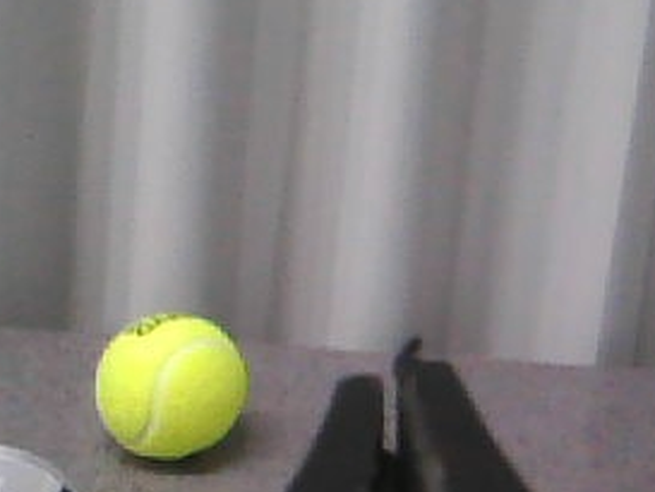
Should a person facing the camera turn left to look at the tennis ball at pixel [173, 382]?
No
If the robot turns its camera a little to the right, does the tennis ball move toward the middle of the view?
No
